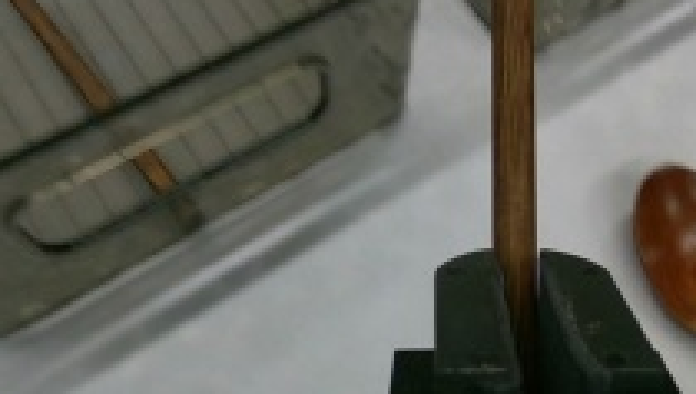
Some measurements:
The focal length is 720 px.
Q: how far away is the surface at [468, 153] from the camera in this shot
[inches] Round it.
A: 10 in or so.
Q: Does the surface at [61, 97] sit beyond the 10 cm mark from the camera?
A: Yes.
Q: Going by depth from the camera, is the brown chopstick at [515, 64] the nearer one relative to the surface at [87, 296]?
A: Yes.
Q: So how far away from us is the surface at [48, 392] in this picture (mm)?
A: About 217 mm from the camera.
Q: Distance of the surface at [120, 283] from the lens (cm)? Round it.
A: 23 cm.
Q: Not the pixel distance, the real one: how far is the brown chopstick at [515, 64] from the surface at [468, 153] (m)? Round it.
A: Estimated: 0.16 m.
